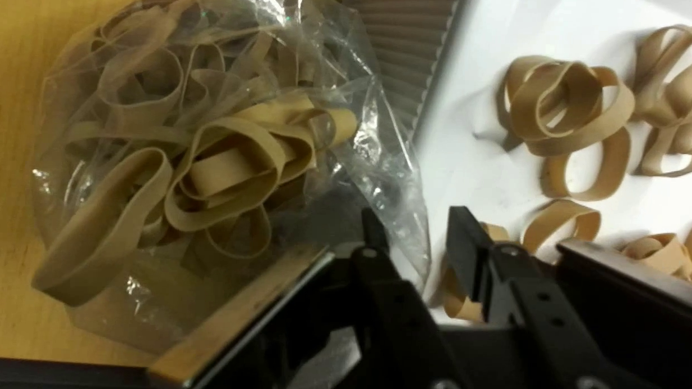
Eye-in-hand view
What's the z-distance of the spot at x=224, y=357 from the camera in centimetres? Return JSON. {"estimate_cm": 8.4}
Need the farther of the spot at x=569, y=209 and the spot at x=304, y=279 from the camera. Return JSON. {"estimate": "spot at x=569, y=209"}
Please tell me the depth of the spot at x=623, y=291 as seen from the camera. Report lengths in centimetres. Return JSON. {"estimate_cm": 10.7}
